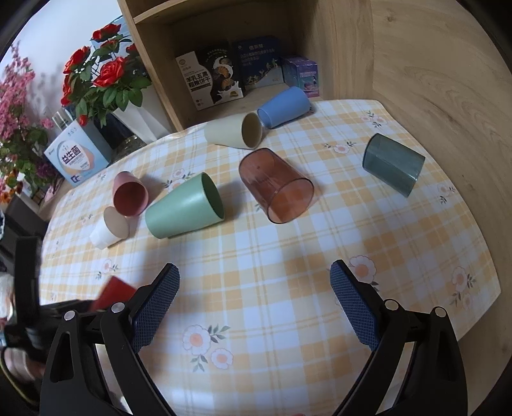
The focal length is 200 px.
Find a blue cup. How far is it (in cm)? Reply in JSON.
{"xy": [292, 103], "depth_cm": 37.1}
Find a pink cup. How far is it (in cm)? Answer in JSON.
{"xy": [130, 195], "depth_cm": 34.4}
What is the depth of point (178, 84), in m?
0.463
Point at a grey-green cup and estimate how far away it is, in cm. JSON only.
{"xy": [192, 207], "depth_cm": 24.0}
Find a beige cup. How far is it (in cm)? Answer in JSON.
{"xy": [239, 130], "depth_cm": 32.5}
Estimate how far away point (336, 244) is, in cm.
23.1
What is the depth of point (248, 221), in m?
0.279
